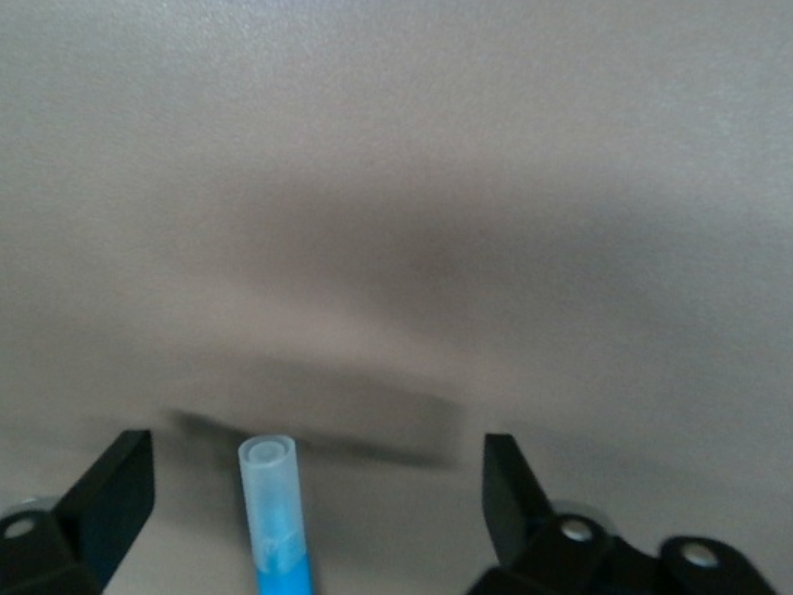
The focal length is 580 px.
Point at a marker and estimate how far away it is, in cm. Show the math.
Location: (267, 457)
Opposite edges: (247, 519), (301, 513)
Apparent span = √((301 − 247)² + (519 − 513)²) = 54 px
True span ≈ 1.5 cm
Distance = focal length × true span ÷ apparent span = 580 × 1.5 ÷ 54 = 16.1 cm
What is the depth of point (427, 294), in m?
0.151
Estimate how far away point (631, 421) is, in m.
0.157
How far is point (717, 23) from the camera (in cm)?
13.3
